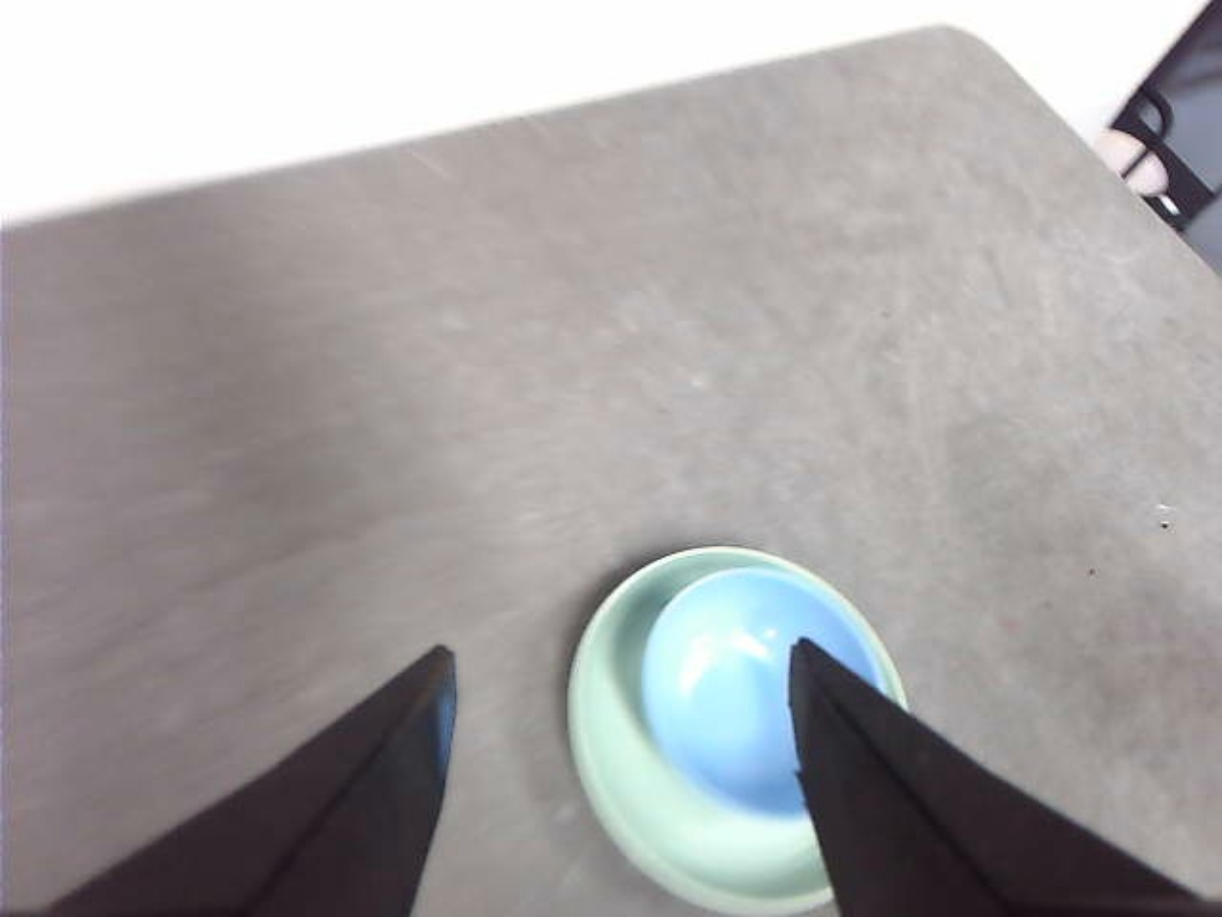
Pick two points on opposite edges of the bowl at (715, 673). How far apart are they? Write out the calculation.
Actual size: about 12.9 cm
Edges: (692, 776), (816, 583)
Size in the image = sqrt((816 - 692)^2 + (776 - 583)^2) = 229 px
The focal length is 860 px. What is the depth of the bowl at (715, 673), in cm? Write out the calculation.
Distance = focal length * actual size / size in the image = 860 * 12.9 / 229 = 48.4 cm
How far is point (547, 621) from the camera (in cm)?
51.3
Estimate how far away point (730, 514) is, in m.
0.58
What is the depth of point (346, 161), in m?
0.65
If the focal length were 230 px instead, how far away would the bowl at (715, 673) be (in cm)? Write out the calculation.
Distance = focal length * actual size / size in the image = 230 * 12.9 / 229 = 13.0 cm
